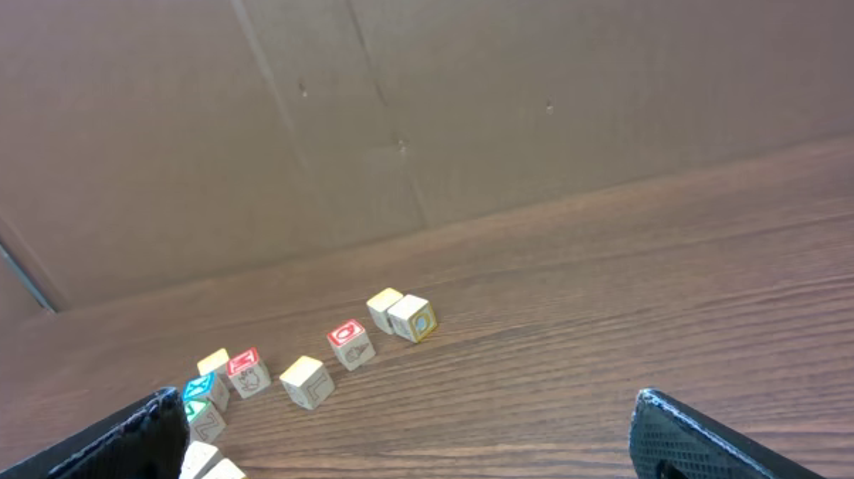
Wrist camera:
The Euclidean distance from the gripper fingertips to the pale block at (307, 381) is 316 mm.
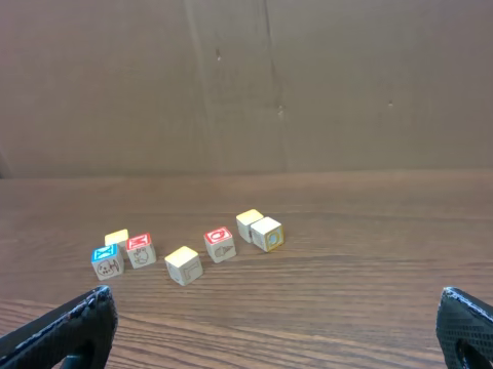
The Euclidean distance from the gripper fingertips to the pale block at (182, 260) is 320 mm.
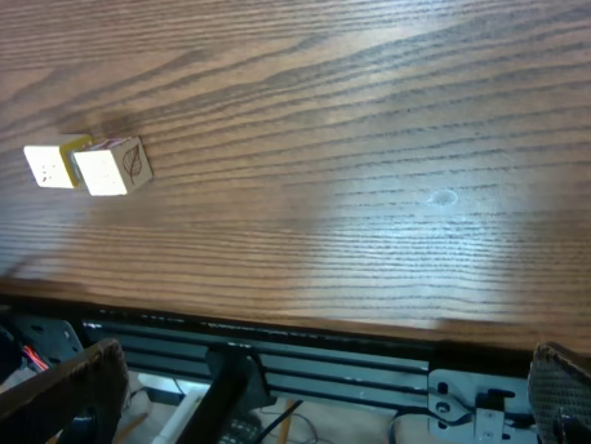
The Euclidean distance from the gripper fingertips to the pale block at (115, 168) is 222 mm.
